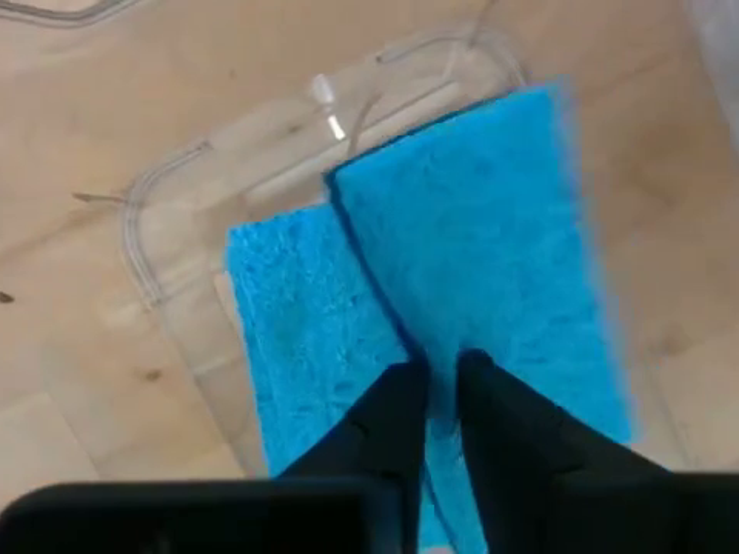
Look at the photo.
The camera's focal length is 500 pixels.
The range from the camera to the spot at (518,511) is 6.8cm.
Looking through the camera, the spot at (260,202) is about 17.4cm away.
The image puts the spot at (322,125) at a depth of 17.0cm.
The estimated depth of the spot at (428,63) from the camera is 16.7cm.
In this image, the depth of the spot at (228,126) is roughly 17.2cm.
